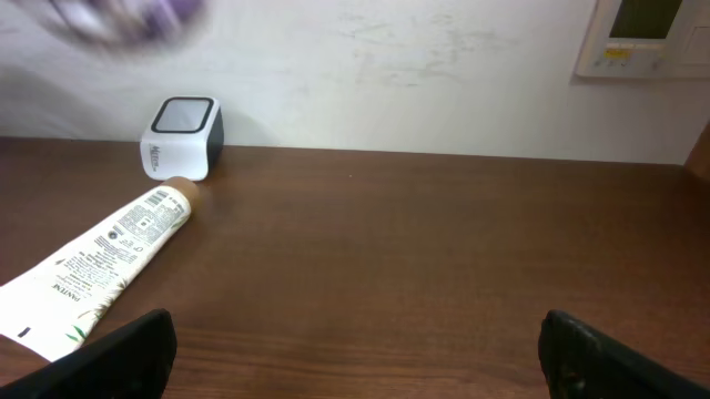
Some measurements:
Input: Between the claim that the white tube at (x=56, y=300) is further left than the tan cap at (x=181, y=183) and the claim that the tan cap at (x=181, y=183) is further left than the white tube at (x=56, y=300), which is mistaken, the first claim or the second claim?
Output: the second claim
Input: The gripper is over the tan cap at (x=181, y=183) and must go to the white tube at (x=56, y=300). Which way across the image should it move, left or right?
Output: left
Input: Suppose you skip the white tube at (x=56, y=300) except when it is nearer the camera than the tan cap at (x=181, y=183). Do you skip the white tube at (x=56, y=300)?
Output: no
